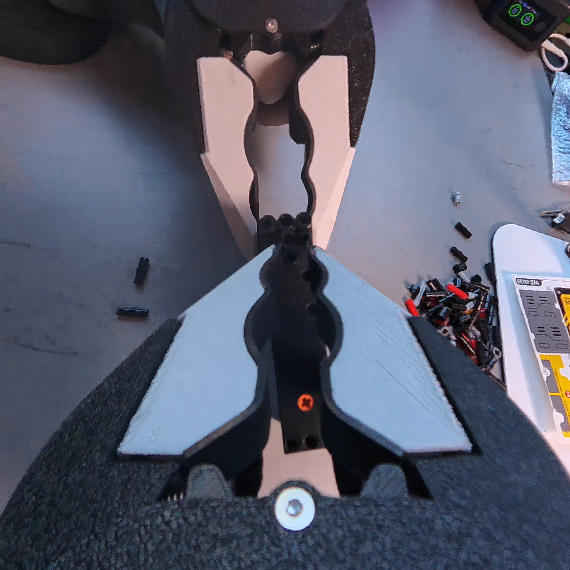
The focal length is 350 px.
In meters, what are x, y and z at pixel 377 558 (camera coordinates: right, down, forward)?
(0.013, 0.037, 0.046)

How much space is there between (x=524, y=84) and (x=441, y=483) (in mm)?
504

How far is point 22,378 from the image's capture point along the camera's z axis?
18.0 cm

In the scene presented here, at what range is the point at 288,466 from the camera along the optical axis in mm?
196

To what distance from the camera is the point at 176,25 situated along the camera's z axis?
6.11 inches

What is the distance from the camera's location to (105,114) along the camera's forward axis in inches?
9.53

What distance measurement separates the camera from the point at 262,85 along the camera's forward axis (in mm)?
190

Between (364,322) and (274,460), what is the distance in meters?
0.138

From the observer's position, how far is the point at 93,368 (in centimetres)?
18.9

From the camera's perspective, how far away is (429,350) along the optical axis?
0.084 m

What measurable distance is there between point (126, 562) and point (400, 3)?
1.671 ft

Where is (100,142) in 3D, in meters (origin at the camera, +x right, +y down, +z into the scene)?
(-0.120, -0.093, 0.234)

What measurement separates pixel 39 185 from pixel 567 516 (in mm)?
267

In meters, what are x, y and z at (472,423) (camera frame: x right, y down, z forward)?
(0.037, 0.027, 0.067)

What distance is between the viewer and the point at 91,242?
0.211 metres

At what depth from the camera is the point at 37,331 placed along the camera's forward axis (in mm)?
188
